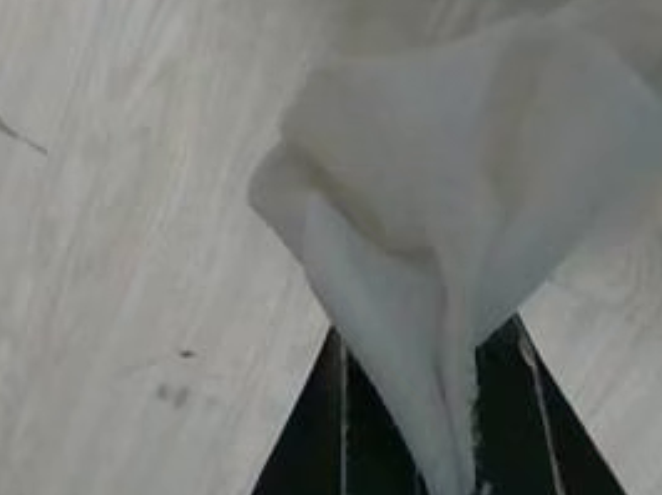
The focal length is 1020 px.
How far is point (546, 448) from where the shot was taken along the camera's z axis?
76 mm

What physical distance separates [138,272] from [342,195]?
0.589 metres

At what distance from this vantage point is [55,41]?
0.617 m

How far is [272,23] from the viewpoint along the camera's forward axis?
0.584 m

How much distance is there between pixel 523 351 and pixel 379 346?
1.2 cm

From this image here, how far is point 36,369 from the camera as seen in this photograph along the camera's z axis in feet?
2.362

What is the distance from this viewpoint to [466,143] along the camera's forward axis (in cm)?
9.8

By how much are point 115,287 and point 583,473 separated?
2.052 ft

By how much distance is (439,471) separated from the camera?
2.92 inches

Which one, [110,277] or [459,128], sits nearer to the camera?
[459,128]

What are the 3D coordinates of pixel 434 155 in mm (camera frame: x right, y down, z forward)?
(10, -9, 96)

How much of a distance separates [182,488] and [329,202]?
0.669 meters

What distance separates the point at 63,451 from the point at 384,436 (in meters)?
0.703

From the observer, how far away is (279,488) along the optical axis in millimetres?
75

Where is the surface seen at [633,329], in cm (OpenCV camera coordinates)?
(18.8, 5.0, 63.2)

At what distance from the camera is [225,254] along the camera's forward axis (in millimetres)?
652

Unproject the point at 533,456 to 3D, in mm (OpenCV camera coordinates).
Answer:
(15, 15, 76)

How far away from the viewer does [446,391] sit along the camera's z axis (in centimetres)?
7.8

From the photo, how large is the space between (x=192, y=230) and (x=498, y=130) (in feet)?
1.839
